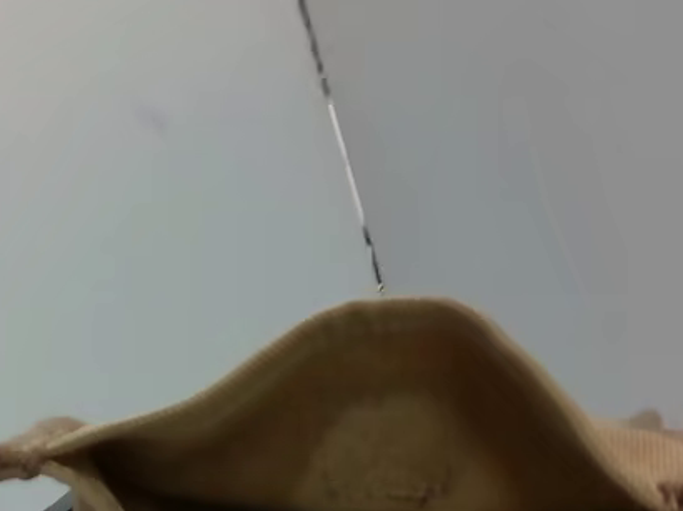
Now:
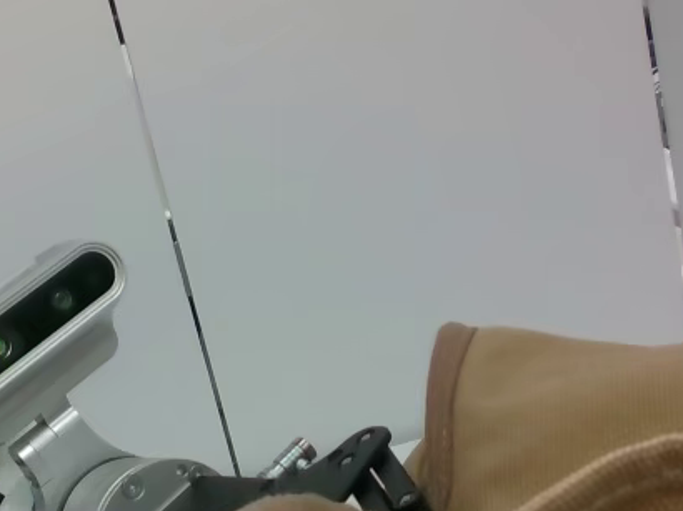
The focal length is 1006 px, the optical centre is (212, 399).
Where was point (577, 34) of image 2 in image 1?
[309, 217]
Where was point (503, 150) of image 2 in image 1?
[258, 317]
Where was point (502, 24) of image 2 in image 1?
[245, 209]
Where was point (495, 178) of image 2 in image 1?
[253, 342]
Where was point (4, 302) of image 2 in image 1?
out of view
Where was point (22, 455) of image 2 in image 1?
out of view
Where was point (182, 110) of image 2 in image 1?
out of view
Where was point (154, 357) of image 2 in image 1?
out of view
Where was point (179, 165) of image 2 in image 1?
out of view
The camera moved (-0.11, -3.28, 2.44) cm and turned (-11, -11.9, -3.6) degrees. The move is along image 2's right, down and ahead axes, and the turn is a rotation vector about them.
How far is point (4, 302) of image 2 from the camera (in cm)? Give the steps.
Same point in image 1: out of view, so can't triangulate
Estimated depth ≈ 31.8 cm
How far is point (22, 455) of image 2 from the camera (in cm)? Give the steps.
Same point in image 1: out of view, so can't triangulate
Estimated depth ≈ 32.8 cm
